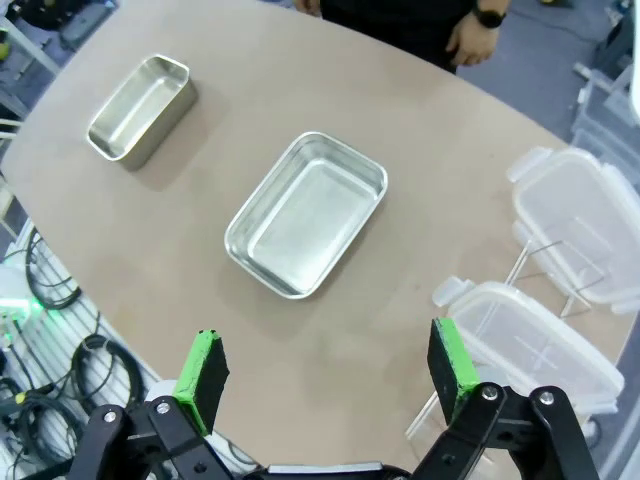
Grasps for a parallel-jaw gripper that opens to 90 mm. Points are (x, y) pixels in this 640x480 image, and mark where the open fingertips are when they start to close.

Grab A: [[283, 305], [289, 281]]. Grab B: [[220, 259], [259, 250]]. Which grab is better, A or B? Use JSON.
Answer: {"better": "A", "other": "slips"}

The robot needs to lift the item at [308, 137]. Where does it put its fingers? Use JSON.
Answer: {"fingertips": [[261, 173], [290, 196]]}

